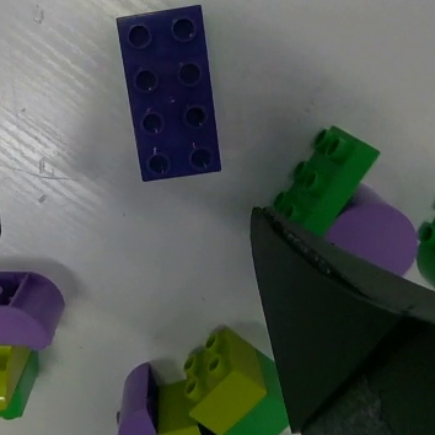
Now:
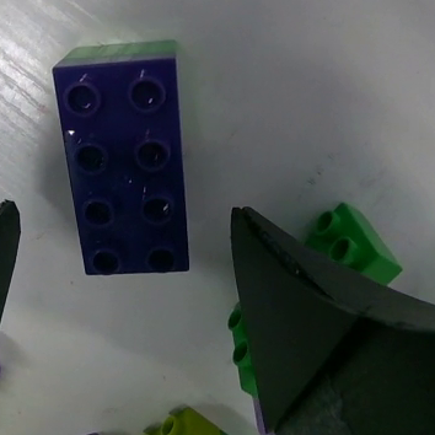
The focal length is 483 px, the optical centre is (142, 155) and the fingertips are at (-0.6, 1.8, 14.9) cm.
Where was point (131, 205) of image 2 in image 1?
[176, 115]
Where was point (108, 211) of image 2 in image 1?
[160, 121]
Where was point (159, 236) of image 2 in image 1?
[198, 138]
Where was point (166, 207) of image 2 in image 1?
[202, 114]
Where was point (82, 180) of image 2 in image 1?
[141, 98]
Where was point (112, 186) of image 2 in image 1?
[161, 103]
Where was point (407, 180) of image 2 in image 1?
[380, 103]
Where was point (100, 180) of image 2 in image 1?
[153, 97]
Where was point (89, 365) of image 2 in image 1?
[139, 292]
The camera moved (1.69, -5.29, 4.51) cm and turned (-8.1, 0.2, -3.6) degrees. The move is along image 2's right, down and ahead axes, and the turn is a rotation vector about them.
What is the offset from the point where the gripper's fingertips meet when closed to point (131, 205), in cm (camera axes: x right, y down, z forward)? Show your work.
Same point in image 1: (176, 115)
Lens distortion: small
Corrected for the turn = (176, 115) rotated by (8.1, -0.2, 3.6) degrees = (180, 47)
Disparity in y = 47 - 205 = -158 px
Pixels from centre = 47 - 155 = -108 px
Depth = (focal length * move down - pixels from centre * move ahead) / disparity = (483 * (-5.29) - (-108) * 4.51) / (-158) = (-2555.07 - (-487.08)) / (-158) = -2067.99 / (-158) = 13.1 cm
Right of the camera = (x - centre x) * depth / focal length = (131 - 142) * 13.1 / 483 = -0.3 cm
Down from the camera = (y - centre y) * depth / focal length = (205 - 155) * 13.1 / 483 = 1.4 cm
Offset = (right, down, depth) - fingertips = (-0.3, 1.4, 13.1) - (-0.6, 1.8, 14.9) = (0.3, -0.4, -1.8) cm
Would the fingertips close on that exact spot? maybe
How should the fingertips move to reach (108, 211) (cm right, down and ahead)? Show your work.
Same point in image 1: (160, 121)
Lens distortion: small
Corrected for the turn = (160, 121) rotated by (8.1, -0.2, 3.6) degrees = (163, 52)
Disparity in y = 52 - 211 = -159 px
Pixels from centre = 52 - 155 = -103 px
Depth = (focal length * move down - pixels from centre * move ahead) / disparity = (483 * (-5.29) - (-103) * 4.51) / (-159) = (-2555.07 - (-464.53)) / (-159) = -2090.54 / (-159) = 13.1 cm
Right of the camera = (x - centre x) * depth / focal length = (108 - 142) * 13.1 / 483 = -0.9 cm
Down from the camera = (y - centre y) * depth / focal length = (211 - 155) * 13.1 / 483 = 1.5 cm
Offset = (right, down, depth) - fingertips = (-0.9, 1.5, 13.1) - (-0.6, 1.8, 14.9) = (-0.3, -0.3, -1.8) cm
Would the fingertips close on that exact spot? maybe
